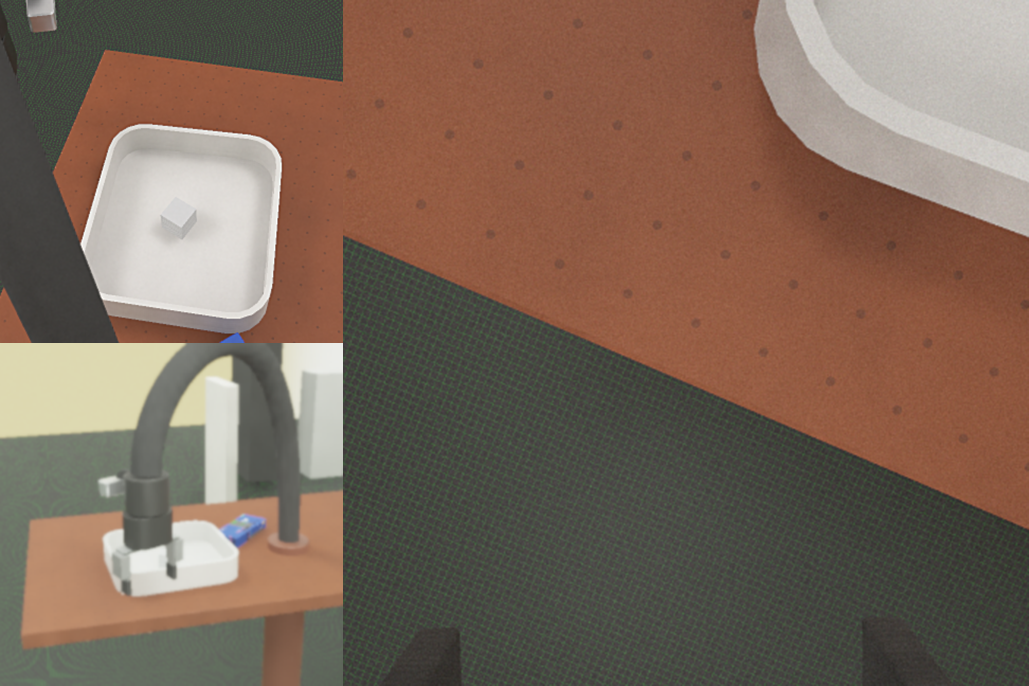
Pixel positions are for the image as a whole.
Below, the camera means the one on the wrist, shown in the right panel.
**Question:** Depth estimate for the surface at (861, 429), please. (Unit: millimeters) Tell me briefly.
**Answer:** Around 224 mm.

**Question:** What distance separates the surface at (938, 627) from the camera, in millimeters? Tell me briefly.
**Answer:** 873 mm.

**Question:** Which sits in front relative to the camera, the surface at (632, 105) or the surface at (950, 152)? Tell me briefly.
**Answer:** The surface at (950, 152) is closer.

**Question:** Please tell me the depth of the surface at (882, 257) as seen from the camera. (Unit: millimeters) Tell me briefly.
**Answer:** It's roughly 221 mm from the lens.

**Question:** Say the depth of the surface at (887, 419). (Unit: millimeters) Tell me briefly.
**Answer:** 224 mm or so.

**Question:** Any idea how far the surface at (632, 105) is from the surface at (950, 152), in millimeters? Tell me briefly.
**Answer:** Estimated: 95 mm.

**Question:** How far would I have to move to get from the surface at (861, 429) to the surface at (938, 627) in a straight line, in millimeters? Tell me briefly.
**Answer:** 766 mm or so.

